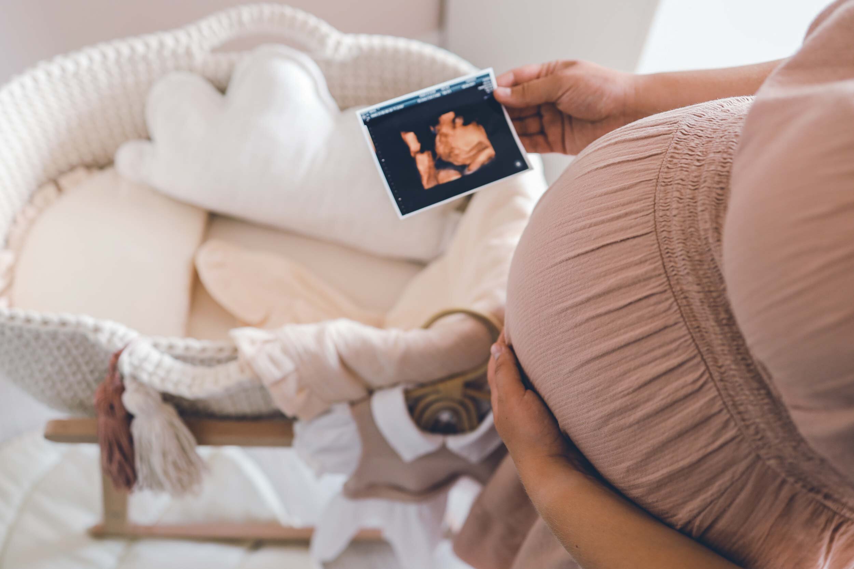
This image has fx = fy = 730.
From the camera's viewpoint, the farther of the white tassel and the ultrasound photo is the white tassel.
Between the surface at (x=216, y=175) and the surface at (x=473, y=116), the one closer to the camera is the surface at (x=473, y=116).
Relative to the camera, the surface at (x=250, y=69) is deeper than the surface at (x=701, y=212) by 46.4 cm.
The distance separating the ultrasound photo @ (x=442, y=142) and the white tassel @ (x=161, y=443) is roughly 41.0 cm.
